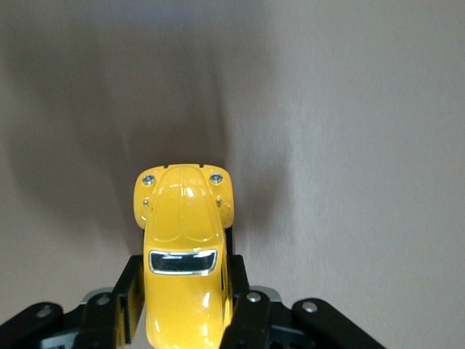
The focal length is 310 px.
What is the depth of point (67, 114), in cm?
15.2
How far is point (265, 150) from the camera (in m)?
0.152
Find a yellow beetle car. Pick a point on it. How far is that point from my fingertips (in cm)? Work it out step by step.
Where the fingertips would meet: pixel (186, 269), depth ≈ 16.4 cm
Yellow beetle car: pixel (183, 202), depth ≈ 13.3 cm
Forward = object depth - fingertip depth = 13.3 - 16.4 = -3.1 cm
Right of the fingertips ≈ 0.1 cm
Down from the fingertips ≈ -4.0 cm
Straight-line distance = √(forward² + right² + down²) = √((-3.1)² + 0.1² + (-4.0)²) = 5.1 cm
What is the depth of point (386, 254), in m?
0.160
